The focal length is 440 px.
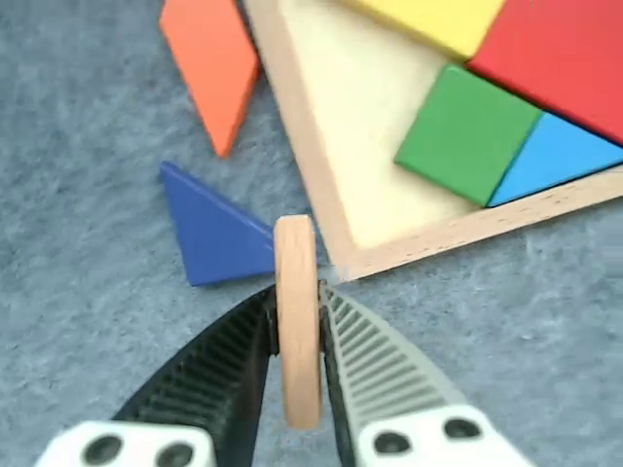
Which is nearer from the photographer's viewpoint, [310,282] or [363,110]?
[310,282]

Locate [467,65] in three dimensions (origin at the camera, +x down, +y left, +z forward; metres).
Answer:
(-0.055, -0.051, 0.144)

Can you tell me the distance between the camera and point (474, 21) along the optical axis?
0.456 feet

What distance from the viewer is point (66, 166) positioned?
0.170 metres

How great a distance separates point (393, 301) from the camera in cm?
17.0

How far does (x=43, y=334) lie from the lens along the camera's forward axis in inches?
7.28

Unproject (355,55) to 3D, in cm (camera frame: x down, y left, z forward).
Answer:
(-6.1, -1.5, 15.1)

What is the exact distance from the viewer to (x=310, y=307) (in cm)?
11.0

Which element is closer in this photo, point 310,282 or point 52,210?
point 310,282

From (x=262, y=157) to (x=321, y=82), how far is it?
0.034 meters

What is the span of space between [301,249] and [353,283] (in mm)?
66

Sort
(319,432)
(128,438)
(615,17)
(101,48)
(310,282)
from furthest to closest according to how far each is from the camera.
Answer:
(319,432) > (101,48) > (615,17) > (310,282) > (128,438)

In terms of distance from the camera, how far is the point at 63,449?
0.070 m

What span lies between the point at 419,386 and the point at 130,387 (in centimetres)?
14.5

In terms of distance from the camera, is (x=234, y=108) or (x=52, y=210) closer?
(x=234, y=108)

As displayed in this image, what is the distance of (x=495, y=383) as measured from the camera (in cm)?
17.3

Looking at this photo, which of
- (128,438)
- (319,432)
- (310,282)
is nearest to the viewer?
(128,438)

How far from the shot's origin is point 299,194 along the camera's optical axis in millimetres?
165

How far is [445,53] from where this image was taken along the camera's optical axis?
14.6 cm

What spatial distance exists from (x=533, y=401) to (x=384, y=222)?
93 millimetres

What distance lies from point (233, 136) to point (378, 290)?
0.079 meters

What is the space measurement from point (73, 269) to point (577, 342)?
19.9cm

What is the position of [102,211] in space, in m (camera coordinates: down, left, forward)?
(-0.009, 0.082, 0.173)
